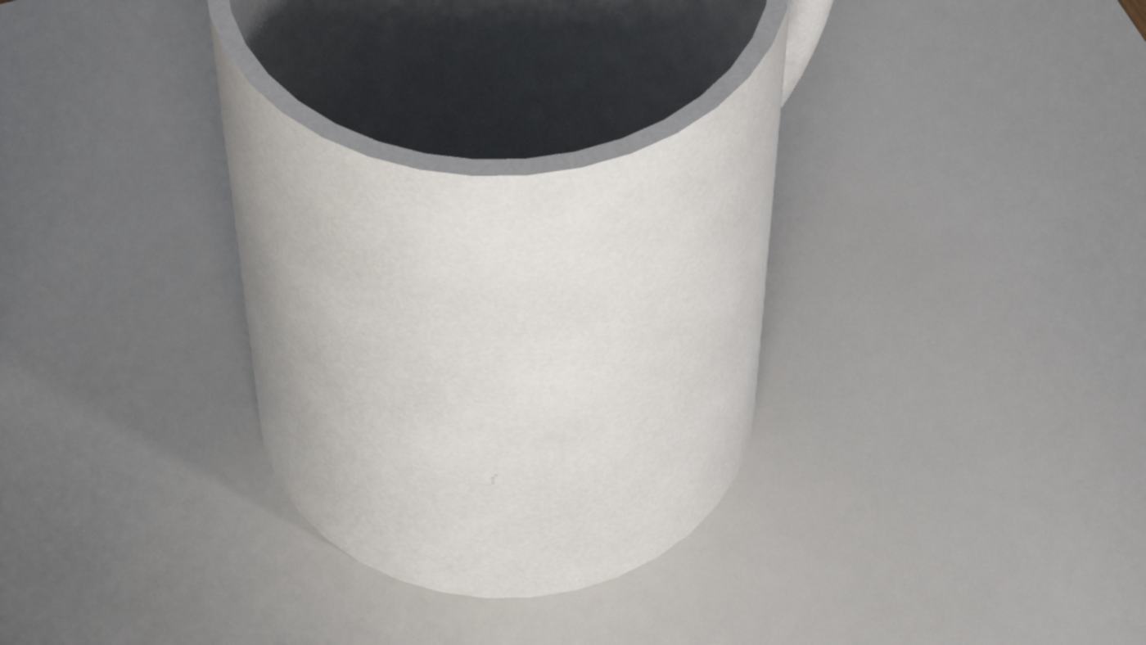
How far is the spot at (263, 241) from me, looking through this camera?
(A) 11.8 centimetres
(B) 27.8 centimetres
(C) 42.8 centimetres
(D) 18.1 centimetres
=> C
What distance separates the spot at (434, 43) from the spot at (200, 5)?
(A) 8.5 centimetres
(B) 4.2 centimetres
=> A
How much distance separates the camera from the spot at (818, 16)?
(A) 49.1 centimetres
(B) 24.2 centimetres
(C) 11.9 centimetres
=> A
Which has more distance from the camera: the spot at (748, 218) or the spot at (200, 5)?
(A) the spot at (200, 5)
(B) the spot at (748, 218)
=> A
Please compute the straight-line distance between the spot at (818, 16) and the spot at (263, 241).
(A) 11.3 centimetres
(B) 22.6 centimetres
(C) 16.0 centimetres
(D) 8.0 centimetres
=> A
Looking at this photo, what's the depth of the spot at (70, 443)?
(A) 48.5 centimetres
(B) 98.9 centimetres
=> A
